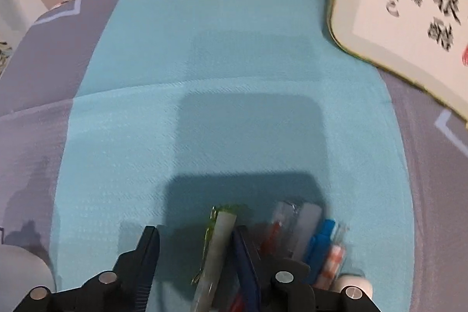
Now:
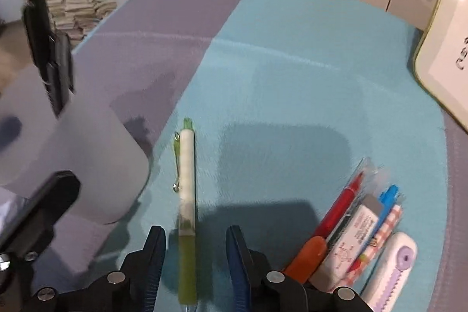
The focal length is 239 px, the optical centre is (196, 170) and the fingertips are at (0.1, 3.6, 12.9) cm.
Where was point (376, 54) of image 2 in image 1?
[283, 32]
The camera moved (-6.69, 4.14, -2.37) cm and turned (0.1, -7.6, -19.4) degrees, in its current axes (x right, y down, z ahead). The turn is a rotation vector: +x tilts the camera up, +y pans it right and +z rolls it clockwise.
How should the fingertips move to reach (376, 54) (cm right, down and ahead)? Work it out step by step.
In image 1: (283, 32)
Lens distortion: too large to triangulate
Depth by eye ≈ 17.4 cm
Right of the camera ≈ 18.7 cm
Down from the camera ≈ -12.1 cm
From the fingertips = (right, down, depth) − fingertips = (18.7, -12.1, 17.4) − (0.1, 3.6, 12.9) = (18.6, -15.7, 4.5) cm
Would closing now pinch that exact spot? no
